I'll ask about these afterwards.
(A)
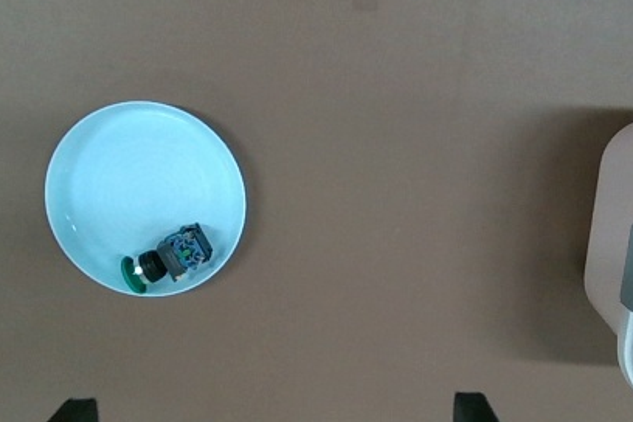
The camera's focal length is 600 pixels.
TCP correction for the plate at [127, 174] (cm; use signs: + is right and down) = [-16.9, -3.3]
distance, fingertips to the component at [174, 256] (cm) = 40.3
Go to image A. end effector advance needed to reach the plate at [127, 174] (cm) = 40.3
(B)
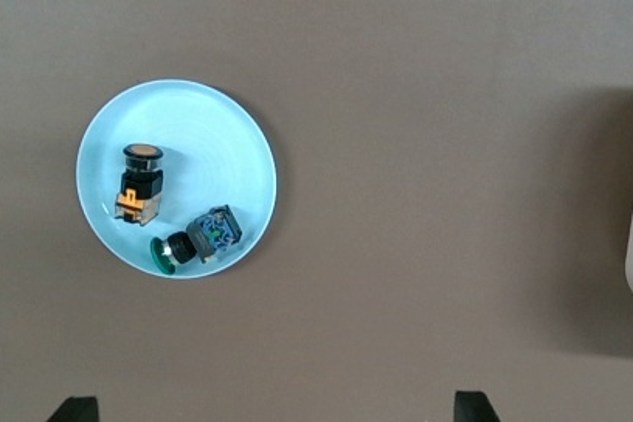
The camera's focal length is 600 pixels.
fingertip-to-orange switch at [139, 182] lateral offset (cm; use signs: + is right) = -14.9
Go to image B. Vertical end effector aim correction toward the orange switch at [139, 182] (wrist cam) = up
